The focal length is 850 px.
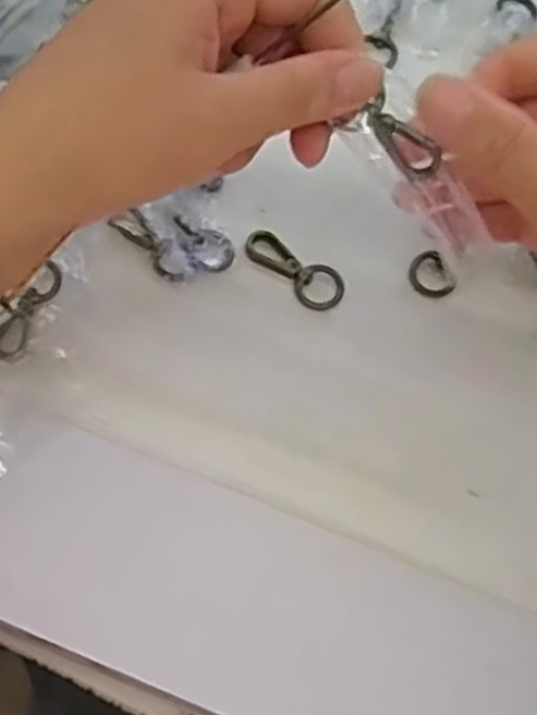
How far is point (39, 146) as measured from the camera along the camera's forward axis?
0.888ft

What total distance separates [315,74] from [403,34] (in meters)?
0.190

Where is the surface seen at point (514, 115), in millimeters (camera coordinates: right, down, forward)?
(78, -78, 284)

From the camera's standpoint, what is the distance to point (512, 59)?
32.0cm

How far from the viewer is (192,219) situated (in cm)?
39.7

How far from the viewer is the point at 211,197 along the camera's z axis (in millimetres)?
405

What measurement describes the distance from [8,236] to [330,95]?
122 mm

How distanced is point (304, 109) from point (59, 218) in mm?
92

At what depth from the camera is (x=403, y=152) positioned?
32.6 cm

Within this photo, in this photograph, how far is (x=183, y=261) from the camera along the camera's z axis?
0.391 m

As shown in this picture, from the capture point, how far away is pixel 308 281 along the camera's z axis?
39.6cm

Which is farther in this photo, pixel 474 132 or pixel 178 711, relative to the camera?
pixel 178 711

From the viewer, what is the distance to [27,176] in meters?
0.274

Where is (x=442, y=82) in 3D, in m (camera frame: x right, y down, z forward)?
(0.057, -0.092, 0.293)

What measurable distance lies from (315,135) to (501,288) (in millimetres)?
132

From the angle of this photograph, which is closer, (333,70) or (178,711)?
(333,70)

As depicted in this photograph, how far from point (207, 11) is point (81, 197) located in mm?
73

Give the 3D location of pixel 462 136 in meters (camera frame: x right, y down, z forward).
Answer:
(0.064, -0.074, 0.293)

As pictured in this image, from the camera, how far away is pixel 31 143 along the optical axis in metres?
0.270

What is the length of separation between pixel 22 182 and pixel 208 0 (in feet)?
0.274
